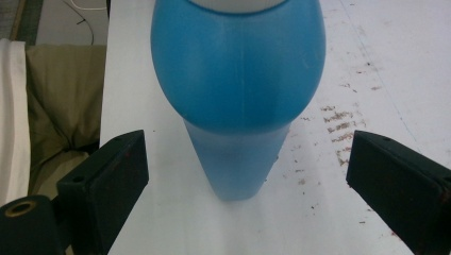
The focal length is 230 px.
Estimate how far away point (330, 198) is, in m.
0.20
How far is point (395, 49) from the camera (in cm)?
26.1
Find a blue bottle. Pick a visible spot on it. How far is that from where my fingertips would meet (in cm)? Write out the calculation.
Where the fingertips would meet: pixel (243, 140), depth ≈ 11.2 cm
Blue bottle: pixel (238, 55), depth ≈ 5.2 cm
Ahead = object depth - fingertip depth = 5.2 - 11.2 = -6.0 cm
Right of the fingertips ≈ -0.6 cm
Down from the fingertips ≈ -2.3 cm
Straight-line distance = √(ahead² + right² + down²) = √((-6.0)² + (-0.6)² + (-2.3)²) = 6.5 cm
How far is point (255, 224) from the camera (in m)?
0.19
